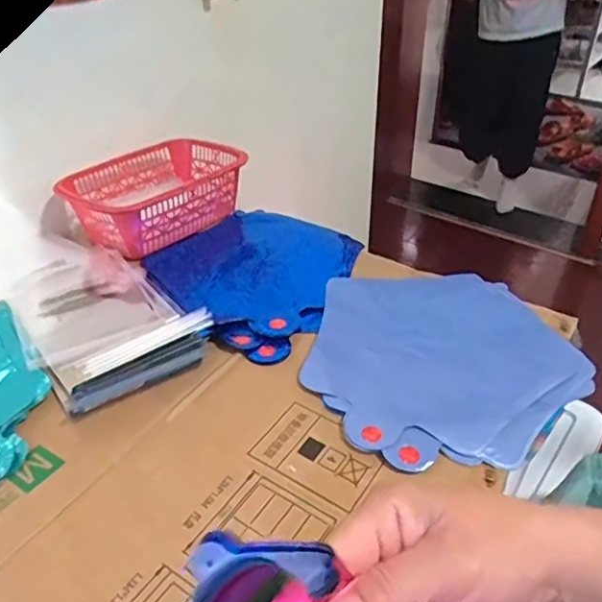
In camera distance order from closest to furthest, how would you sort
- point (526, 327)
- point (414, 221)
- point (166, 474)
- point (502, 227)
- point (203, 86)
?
point (166, 474), point (526, 327), point (203, 86), point (502, 227), point (414, 221)

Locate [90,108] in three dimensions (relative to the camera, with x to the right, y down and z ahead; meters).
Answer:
(-0.552, -0.507, 1.542)

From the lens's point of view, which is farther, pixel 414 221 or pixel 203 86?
pixel 414 221

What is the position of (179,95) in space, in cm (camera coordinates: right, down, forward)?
(-30.7, -51.7, 147.8)

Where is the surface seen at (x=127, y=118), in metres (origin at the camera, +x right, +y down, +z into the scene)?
(-0.458, -0.481, 1.548)

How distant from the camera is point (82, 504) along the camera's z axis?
16.01 inches

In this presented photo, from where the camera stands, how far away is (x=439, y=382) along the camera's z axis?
0.498 metres

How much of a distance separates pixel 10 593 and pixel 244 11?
1.242m

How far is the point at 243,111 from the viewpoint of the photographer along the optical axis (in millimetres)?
1445

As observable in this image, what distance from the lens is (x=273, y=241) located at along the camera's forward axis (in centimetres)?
69.6

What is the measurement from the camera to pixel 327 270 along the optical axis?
637mm

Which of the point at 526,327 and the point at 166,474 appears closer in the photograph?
the point at 166,474

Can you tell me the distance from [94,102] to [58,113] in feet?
0.380

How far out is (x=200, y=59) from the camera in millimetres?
1411

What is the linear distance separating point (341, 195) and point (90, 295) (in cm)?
95.4

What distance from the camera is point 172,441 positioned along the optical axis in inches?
17.73

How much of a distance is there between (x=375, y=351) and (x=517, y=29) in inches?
81.23

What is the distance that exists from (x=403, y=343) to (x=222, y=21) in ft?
3.535

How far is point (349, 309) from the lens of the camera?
1.897 feet

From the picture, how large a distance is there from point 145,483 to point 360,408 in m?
0.172

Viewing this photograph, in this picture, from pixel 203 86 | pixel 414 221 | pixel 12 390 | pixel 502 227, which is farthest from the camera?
pixel 414 221

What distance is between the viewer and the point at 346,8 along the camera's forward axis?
3.934ft

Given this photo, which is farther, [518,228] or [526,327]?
[518,228]
